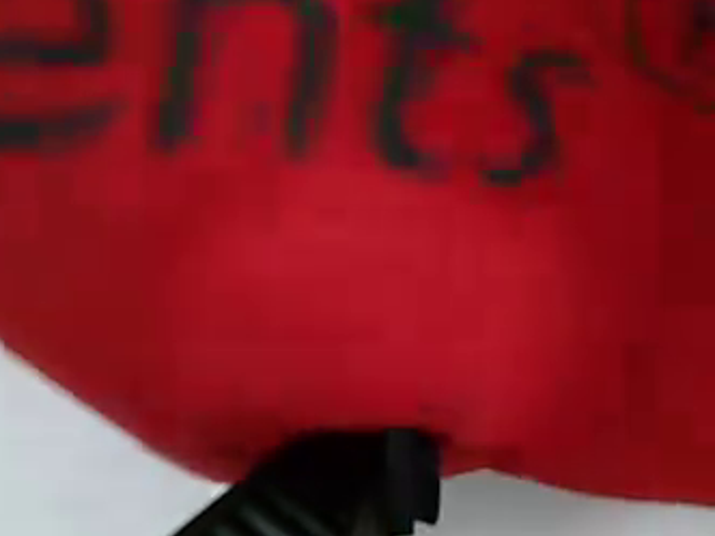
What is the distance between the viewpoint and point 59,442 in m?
0.156

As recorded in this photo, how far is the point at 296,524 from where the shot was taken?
101 millimetres

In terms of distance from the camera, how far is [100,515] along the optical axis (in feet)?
0.521

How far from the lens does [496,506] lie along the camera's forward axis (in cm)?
14.5

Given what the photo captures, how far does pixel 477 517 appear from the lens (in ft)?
0.480

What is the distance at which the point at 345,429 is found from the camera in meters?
0.117
